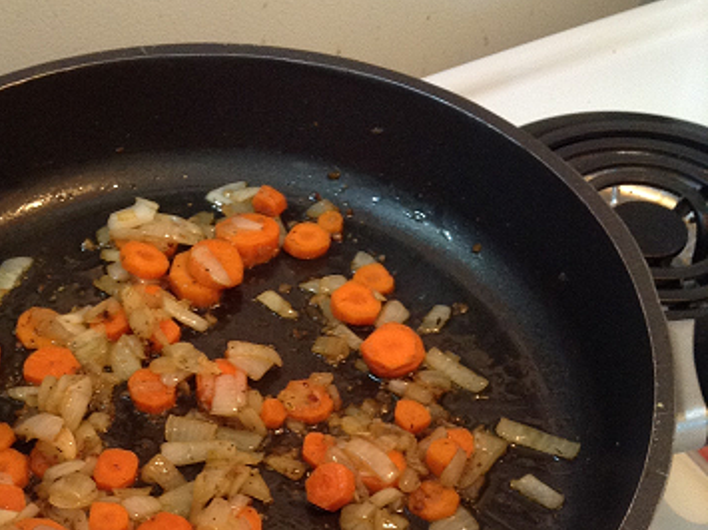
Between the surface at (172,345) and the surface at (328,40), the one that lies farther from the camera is the surface at (328,40).
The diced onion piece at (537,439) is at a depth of 19.9 inches.
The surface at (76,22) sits 22.1 inches from the camera.
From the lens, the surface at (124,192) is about 22.7 inches away.
